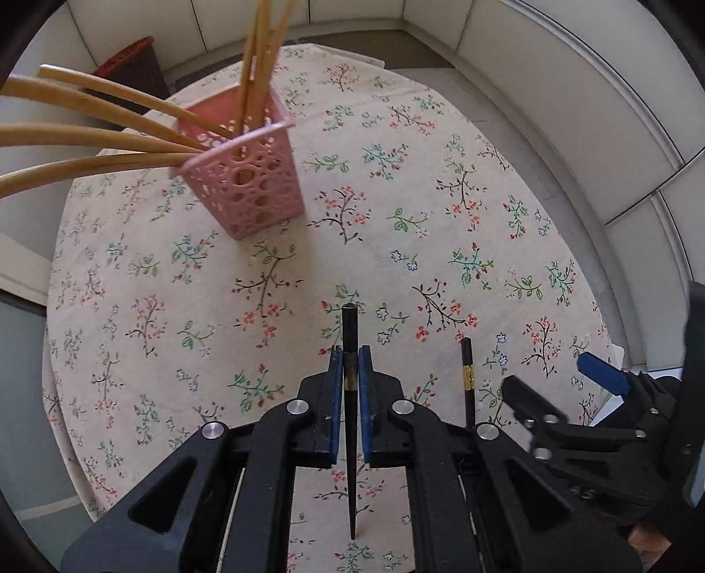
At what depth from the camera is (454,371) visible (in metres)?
0.19

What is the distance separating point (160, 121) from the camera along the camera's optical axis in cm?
24.6

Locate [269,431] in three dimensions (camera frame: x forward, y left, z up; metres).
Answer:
(0.065, 0.023, -0.040)

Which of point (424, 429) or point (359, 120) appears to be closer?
point (424, 429)

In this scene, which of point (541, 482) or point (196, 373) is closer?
point (541, 482)

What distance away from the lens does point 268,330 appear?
0.20m

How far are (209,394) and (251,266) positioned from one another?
11.0cm

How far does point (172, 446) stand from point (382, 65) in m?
0.64

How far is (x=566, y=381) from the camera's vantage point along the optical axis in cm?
19.1

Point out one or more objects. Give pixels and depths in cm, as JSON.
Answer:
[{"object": "grey tiled floor", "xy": [507, 123], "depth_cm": 63.9}, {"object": "black chopstick", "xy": [350, 326], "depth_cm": 12.1}, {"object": "pink perforated holder", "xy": [246, 180], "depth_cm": 16.0}]

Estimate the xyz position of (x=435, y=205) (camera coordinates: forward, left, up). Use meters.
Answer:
(0.230, -0.075, 0.074)

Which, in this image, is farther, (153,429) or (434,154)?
(434,154)

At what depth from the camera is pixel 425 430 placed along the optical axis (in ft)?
0.22

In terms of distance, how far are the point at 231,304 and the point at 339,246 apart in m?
0.10

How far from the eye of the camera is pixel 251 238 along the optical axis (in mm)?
215

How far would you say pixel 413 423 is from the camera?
0.225ft

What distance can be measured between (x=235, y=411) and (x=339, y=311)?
0.11 metres

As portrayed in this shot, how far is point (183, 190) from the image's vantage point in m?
0.23
